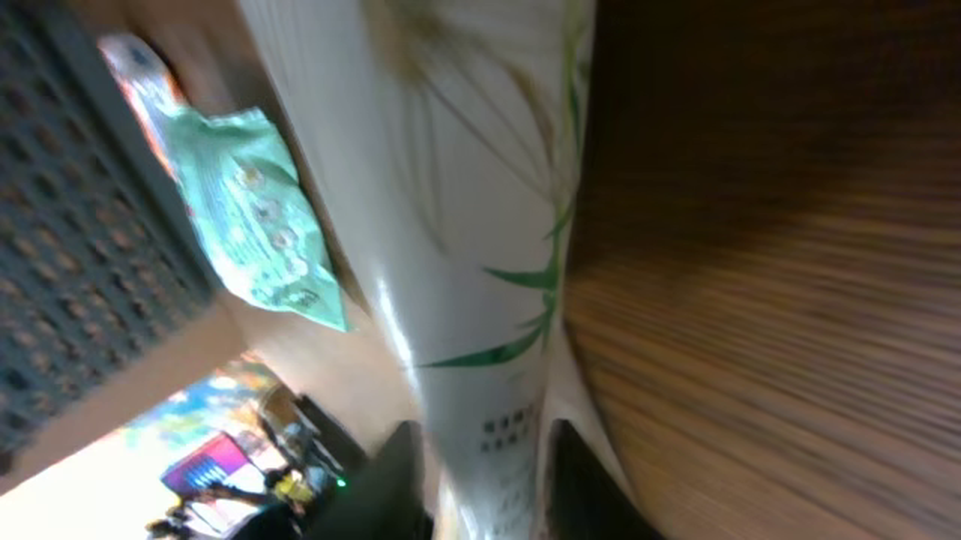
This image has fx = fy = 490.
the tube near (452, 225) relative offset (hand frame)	0 cm left / 5 cm up / 0 cm back.
